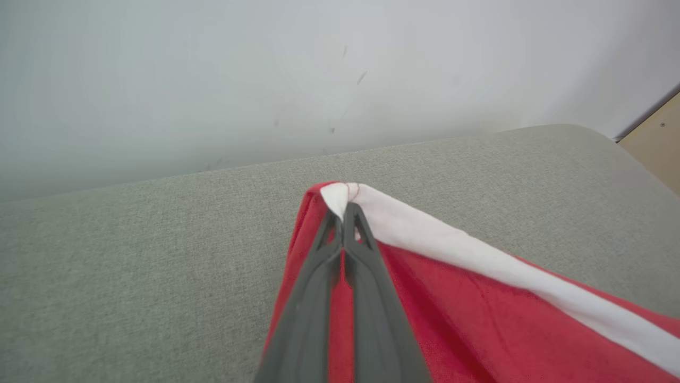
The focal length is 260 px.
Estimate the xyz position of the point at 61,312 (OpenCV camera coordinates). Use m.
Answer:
(-0.152, 0.071, 0.133)

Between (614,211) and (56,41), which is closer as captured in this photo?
(56,41)

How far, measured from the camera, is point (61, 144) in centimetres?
27.8

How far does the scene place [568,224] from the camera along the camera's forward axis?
23.8cm

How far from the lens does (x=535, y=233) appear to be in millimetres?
225

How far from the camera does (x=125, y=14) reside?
213mm

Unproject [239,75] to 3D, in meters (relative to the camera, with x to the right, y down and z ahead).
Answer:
(-0.110, -0.122, 0.290)

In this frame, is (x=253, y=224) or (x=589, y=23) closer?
(x=253, y=224)

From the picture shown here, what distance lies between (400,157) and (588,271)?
7.44 inches

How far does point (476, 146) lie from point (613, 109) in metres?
0.777

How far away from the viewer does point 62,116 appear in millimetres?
257

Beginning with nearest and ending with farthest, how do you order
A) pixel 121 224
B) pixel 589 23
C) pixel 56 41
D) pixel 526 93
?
pixel 121 224 < pixel 56 41 < pixel 589 23 < pixel 526 93

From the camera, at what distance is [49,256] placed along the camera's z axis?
155 mm

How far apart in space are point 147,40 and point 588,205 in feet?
1.550

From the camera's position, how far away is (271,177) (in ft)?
0.757

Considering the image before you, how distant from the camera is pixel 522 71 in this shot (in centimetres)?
44.3

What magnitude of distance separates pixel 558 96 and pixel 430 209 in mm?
562

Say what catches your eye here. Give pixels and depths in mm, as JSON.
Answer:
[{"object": "pale wall", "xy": [265, 68], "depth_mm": 294}]
